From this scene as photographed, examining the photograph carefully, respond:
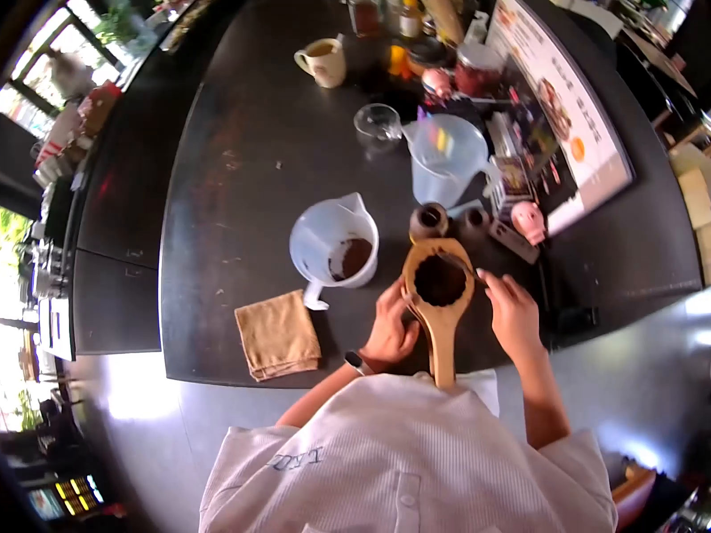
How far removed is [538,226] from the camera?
38.3 centimetres

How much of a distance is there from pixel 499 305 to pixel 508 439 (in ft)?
0.568

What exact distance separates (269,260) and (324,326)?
0.620ft

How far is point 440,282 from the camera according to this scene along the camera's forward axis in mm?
378

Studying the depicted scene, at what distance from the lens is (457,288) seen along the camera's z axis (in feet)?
1.229

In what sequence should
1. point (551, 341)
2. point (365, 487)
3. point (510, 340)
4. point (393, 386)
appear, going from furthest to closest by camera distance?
point (551, 341) > point (393, 386) > point (510, 340) > point (365, 487)

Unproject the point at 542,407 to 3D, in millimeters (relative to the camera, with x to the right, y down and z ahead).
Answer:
(257, 199, 279)

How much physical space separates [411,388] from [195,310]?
1.584ft

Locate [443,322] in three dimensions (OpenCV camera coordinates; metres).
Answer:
(0.122, 0.078, 0.363)

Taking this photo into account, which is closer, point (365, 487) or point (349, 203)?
point (365, 487)

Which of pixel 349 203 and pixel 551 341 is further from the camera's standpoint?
pixel 551 341

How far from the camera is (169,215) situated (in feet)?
1.982

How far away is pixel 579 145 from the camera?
0.798ft

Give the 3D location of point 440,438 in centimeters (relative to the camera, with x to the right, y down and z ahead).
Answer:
(8.5, 18.0, 23.4)

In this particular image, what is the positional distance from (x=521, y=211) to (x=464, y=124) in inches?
6.72

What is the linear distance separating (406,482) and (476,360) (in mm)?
427

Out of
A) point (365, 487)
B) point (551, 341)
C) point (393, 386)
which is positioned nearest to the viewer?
point (365, 487)

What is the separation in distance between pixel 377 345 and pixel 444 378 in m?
0.122

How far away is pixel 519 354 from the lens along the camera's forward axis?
30.4 cm

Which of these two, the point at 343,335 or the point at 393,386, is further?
the point at 343,335

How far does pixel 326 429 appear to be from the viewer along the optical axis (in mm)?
267

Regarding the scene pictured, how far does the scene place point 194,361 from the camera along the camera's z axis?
1.719ft

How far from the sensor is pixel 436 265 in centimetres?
38.3
